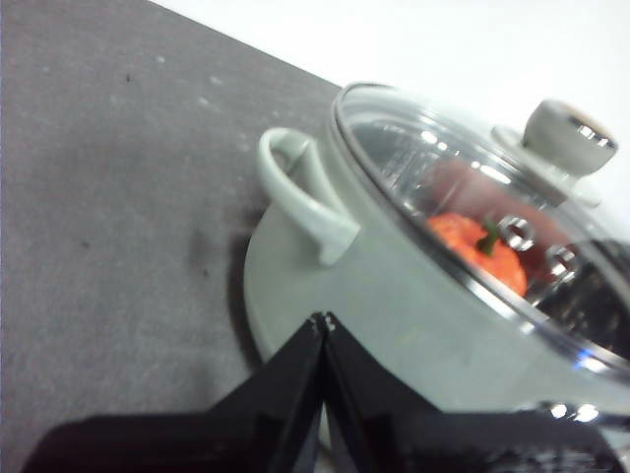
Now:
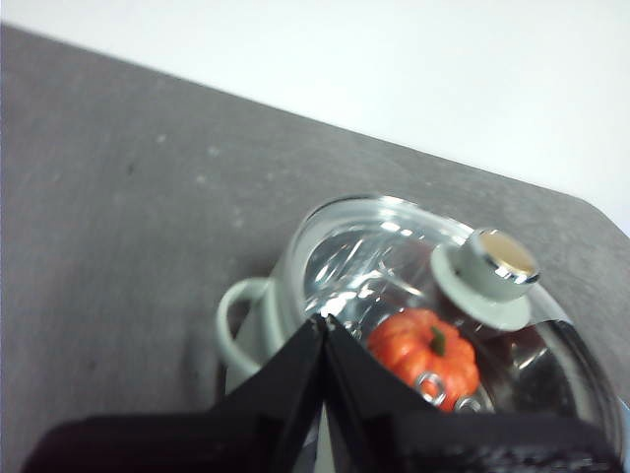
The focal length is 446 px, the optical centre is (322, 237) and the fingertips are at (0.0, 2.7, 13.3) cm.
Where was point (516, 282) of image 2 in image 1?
[599, 144]
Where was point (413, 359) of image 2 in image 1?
[463, 251]
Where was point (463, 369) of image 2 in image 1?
[511, 271]
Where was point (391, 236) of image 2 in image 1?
[429, 147]
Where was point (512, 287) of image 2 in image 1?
[593, 150]
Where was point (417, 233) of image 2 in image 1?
[453, 148]
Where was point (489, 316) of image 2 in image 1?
[565, 186]
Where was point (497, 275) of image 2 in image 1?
[581, 134]
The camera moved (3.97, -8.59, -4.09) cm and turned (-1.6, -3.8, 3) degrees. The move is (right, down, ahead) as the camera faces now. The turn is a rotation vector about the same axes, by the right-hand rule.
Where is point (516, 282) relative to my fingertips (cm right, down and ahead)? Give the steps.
Match in image 1: (599, 144)
Lens distortion: small
Without the rotation = (599, 144) rotated by (1.6, 3.8, -3) degrees = (638, 110)
Parallax in y = 110 − 282 = -172 px
Pixels from centre = 110 − 237 = -127 px
Depth = (focal length × move down − pixels from centre × move ahead) ÷ parallax = (446 × (-8.59) − (-127) × (-4.09)) ÷ (-172) = (-3831.14 − 519.43) ÷ (-172) = -4350.57 ÷ (-172) = 25.3 cm
Right of the camera = (x − centre x) × depth ÷ focal length = (516 − 322) × 25.3 ÷ 446 = 11.0 cm
Down from the camera = (y − centre y) × depth ÷ focal length = (282 − 237) × 25.3 ÷ 446 = 2.6 cm
Offset = (right, down, depth) − fingertips = (11.0, 2.6, 25.3) − (0.0, 2.7, 13.3) = (11.0, -0.1, 12.0) cm
Is that point where the fingertips would close? no
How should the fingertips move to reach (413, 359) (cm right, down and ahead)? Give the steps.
Match in image 1: (463, 251)
Lens distortion: small
Without the rotation = (463, 251) rotated by (1.6, 3.8, -3) degrees = (496, 230)
Parallax in y = 230 − 359 = -129 px
Pixels from centre = 230 − 237 = -7 px
Depth = (focal length × move down − pixels from centre × move ahead) ÷ parallax = (446 × (-8.59) − (-7) × (-4.09)) ÷ (-129) = (-3831.14 − 28.63) ÷ (-129) = -3859.77 ÷ (-129) = 29.9 cm
Right of the camera = (x − centre x) × depth ÷ focal length = (413 − 322) × 29.9 ÷ 446 = 6.1 cm
Down from the camera = (y − centre y) × depth ÷ focal length = (359 − 237) × 29.9 ÷ 446 = 8.2 cm
Offset = (right, down, depth) − fingertips = (6.1, 8.2, 29.9) − (0.0, 2.7, 13.3) = (6.1, 5.5, 16.6) cm
Is that point where the fingertips would close? no
